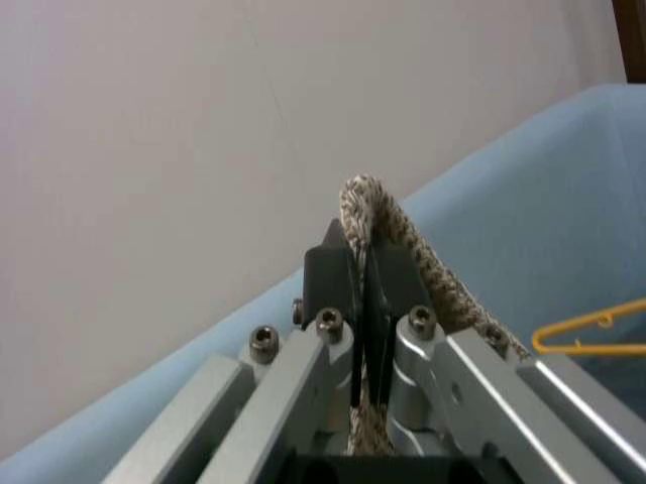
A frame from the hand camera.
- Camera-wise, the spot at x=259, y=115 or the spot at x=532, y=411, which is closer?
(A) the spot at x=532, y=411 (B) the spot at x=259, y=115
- (A)
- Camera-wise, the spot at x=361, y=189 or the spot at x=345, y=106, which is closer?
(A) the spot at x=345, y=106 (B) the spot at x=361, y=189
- (B)
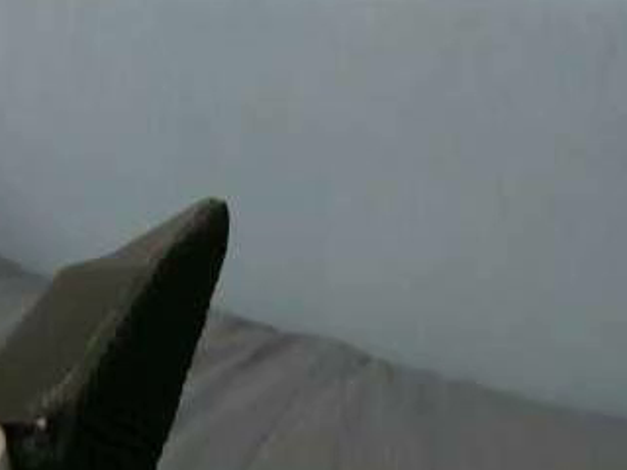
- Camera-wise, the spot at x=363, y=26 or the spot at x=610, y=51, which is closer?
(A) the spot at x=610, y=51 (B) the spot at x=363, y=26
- (A)
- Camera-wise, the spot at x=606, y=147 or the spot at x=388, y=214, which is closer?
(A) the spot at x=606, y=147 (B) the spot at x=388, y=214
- (A)
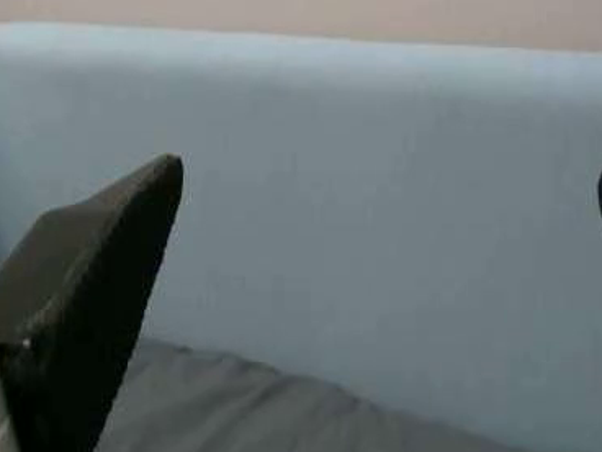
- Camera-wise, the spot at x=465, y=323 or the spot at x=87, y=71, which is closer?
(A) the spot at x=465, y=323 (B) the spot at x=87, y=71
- (A)
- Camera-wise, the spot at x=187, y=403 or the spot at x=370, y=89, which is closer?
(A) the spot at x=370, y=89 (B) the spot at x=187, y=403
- (A)
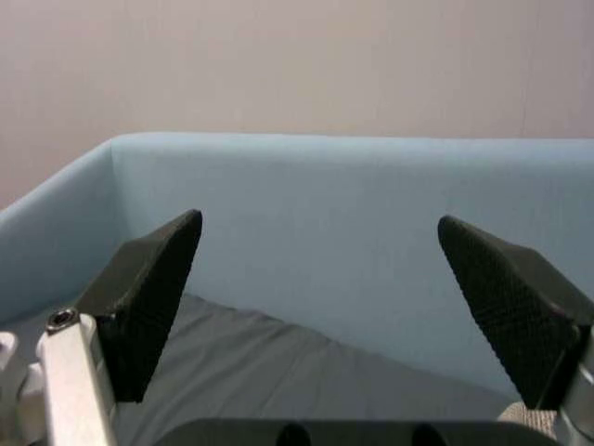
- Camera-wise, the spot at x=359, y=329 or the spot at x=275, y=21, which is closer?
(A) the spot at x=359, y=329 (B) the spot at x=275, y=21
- (A)
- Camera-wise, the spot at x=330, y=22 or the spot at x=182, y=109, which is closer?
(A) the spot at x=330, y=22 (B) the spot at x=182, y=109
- (A)
